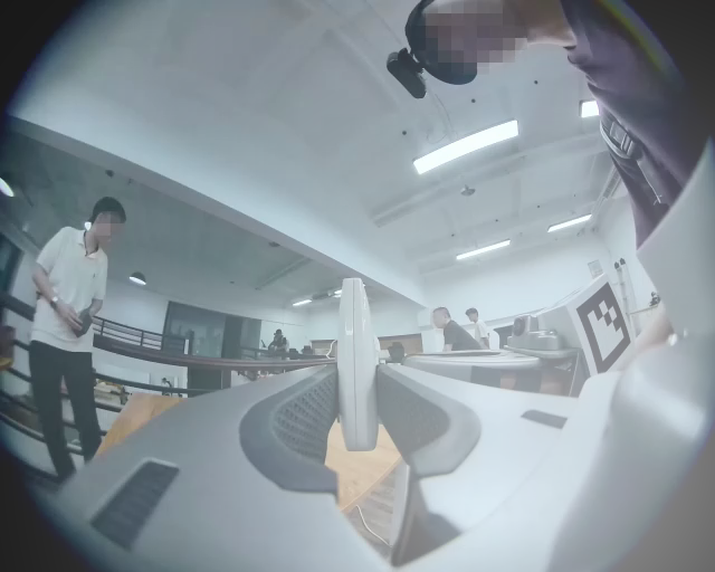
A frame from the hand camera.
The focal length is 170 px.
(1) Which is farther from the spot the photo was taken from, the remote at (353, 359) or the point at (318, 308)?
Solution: point at (318, 308)
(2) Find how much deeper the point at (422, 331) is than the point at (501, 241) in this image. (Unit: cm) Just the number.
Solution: 201
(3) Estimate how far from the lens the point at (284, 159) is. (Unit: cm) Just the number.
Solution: 188
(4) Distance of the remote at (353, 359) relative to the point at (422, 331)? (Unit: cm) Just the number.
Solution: 577
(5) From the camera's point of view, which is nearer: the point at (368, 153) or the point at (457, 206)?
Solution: point at (368, 153)
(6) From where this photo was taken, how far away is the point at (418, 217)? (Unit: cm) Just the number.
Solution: 358
